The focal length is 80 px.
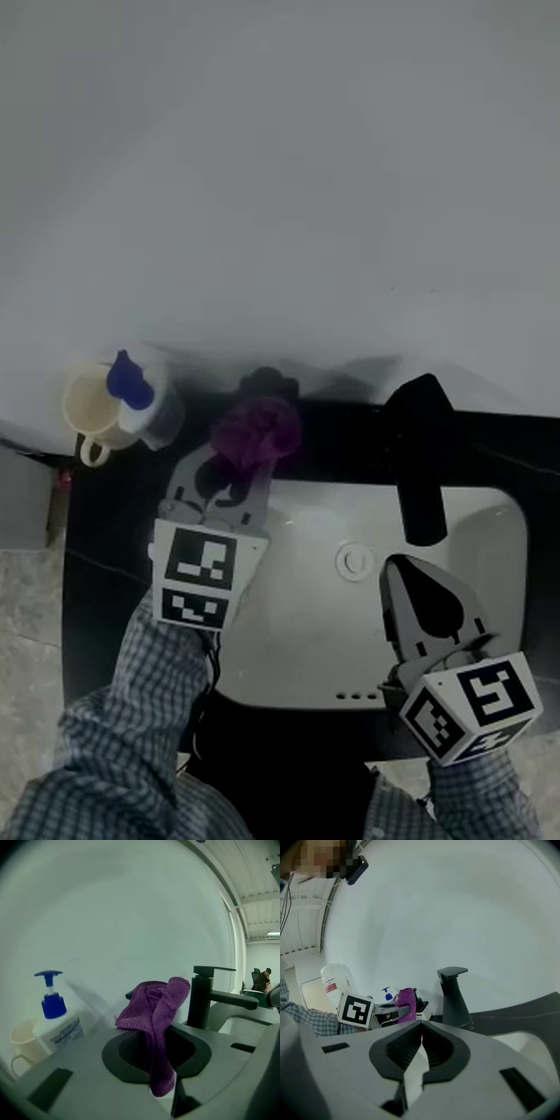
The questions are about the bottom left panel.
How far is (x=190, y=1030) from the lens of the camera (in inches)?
2.55

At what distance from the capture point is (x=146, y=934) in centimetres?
16.5

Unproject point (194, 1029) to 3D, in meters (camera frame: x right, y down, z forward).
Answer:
(0.053, 0.050, 0.064)

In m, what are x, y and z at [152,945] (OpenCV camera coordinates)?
(0.027, -0.077, 0.173)

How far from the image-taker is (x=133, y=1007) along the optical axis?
3.95 inches

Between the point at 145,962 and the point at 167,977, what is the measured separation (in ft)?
0.227

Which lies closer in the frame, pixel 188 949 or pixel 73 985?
pixel 73 985

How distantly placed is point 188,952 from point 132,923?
0.582 ft

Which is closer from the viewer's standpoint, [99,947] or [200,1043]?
[200,1043]

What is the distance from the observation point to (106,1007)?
5.96 inches

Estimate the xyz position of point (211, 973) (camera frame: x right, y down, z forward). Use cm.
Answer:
(15.3, -1.4, 13.8)

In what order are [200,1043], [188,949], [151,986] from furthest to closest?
[188,949], [151,986], [200,1043]

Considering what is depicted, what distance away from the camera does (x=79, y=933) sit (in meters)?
0.120

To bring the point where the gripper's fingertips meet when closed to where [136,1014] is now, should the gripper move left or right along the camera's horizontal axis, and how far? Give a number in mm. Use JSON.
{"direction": "left", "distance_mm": 27}

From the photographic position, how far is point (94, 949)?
134mm

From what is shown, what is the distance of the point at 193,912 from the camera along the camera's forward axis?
216 millimetres

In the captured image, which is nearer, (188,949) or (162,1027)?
(162,1027)

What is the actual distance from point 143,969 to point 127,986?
0.047m

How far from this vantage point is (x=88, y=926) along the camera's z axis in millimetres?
124

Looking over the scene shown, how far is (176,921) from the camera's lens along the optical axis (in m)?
0.191

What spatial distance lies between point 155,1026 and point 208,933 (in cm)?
42.2

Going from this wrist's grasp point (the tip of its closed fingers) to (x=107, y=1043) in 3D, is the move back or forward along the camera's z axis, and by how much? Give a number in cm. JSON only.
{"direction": "back", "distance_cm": 5.6}

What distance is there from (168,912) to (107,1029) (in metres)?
0.322

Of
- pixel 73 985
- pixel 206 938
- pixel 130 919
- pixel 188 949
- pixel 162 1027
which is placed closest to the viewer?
pixel 162 1027

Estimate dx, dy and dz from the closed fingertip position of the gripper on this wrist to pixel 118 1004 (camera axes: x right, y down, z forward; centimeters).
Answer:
(-6.5, -0.5, 5.2)

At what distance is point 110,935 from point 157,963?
0.366 feet

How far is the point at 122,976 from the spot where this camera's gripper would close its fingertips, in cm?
9.6
